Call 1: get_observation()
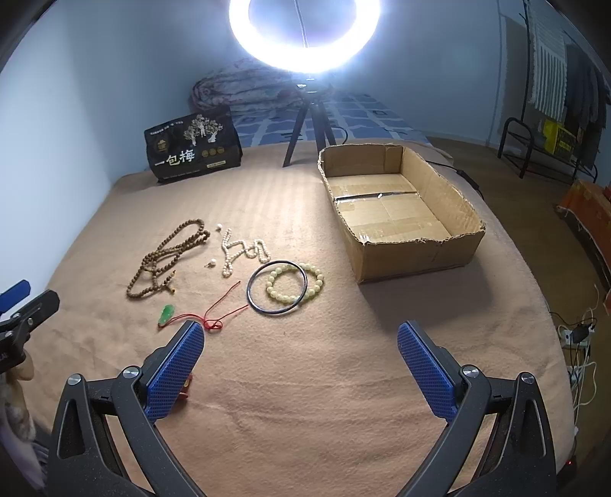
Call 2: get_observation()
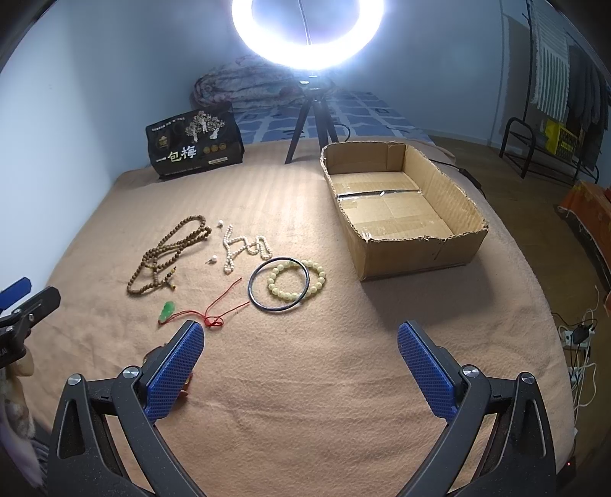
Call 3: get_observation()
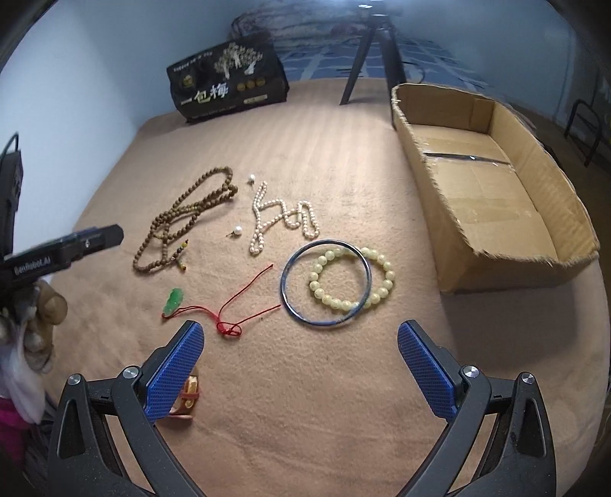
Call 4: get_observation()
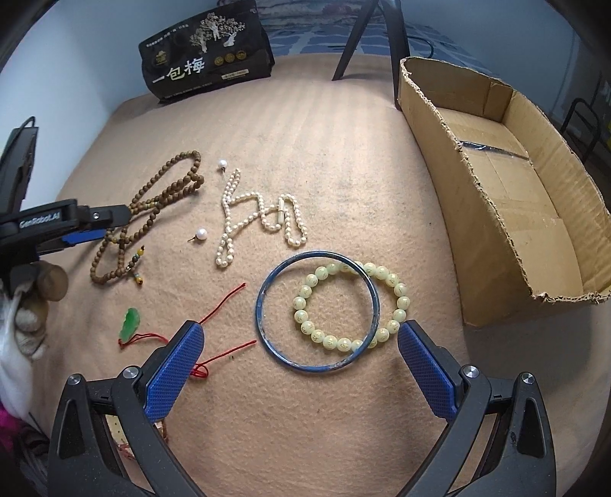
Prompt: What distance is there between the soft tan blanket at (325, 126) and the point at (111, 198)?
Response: 275 mm

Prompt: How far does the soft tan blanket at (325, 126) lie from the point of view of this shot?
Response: 209 mm

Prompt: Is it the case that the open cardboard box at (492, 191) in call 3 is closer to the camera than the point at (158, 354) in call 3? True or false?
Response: False

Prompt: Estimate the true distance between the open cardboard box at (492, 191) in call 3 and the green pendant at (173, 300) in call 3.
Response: 348 mm

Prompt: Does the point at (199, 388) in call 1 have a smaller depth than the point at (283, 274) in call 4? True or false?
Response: False

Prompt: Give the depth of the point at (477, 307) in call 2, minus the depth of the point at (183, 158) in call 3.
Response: -131 mm

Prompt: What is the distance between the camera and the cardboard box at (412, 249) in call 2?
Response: 210 mm

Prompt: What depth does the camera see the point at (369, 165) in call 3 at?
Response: 240 mm

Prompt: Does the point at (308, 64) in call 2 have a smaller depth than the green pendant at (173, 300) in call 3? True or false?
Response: False

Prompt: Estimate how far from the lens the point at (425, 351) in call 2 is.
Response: 78 mm

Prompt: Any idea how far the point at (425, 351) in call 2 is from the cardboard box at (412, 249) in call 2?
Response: 151 mm

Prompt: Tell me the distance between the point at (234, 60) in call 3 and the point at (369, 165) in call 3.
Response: 336 mm

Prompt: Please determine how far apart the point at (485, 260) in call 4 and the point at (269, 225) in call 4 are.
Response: 134 mm

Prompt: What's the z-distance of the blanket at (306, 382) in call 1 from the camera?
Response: 191 mm

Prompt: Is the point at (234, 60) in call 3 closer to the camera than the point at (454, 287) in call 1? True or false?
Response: False

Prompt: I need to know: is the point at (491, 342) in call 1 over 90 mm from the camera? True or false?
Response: True

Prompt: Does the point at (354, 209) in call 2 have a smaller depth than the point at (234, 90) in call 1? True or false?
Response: True

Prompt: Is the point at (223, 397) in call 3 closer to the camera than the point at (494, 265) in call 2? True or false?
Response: True

